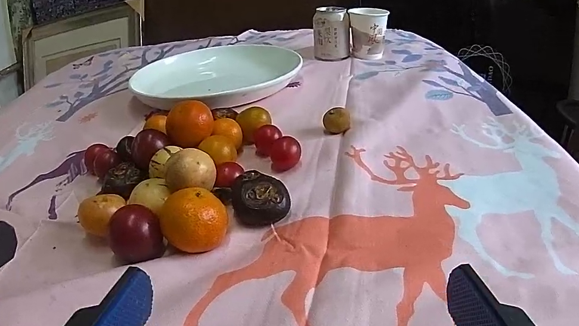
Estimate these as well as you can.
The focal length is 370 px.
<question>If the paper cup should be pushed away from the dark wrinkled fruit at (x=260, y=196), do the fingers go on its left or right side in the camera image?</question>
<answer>left</answer>
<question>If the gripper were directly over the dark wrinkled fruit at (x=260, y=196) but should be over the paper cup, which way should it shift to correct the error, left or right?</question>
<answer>right</answer>
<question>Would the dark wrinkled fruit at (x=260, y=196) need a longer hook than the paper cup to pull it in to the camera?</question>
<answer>no</answer>
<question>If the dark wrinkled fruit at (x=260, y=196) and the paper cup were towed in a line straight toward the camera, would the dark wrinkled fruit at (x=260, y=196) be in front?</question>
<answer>yes</answer>
